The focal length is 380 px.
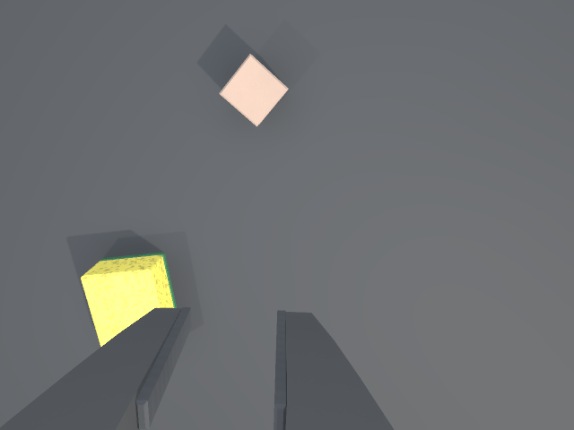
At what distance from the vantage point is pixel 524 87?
30.4cm

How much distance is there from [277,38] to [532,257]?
11.51 inches

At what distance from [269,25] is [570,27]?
0.752 feet

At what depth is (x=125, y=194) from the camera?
0.33m

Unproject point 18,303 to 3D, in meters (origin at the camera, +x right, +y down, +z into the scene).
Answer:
(-0.253, 0.083, 0.360)

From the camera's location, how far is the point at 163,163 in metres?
0.32

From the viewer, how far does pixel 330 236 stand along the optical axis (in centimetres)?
34.0

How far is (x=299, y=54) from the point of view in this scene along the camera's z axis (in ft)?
0.97

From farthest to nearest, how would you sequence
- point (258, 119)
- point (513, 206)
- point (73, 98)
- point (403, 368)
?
point (403, 368), point (513, 206), point (73, 98), point (258, 119)

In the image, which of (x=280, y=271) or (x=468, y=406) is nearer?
(x=280, y=271)

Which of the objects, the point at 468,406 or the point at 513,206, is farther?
the point at 468,406

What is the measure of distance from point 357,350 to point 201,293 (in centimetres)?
16.2

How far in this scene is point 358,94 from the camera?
305 mm

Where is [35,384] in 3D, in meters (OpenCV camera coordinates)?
(-0.254, 0.172, 0.387)

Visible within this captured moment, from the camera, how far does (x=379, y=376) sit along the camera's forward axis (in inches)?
15.13

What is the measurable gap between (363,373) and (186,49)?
337mm

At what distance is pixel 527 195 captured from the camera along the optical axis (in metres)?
0.33
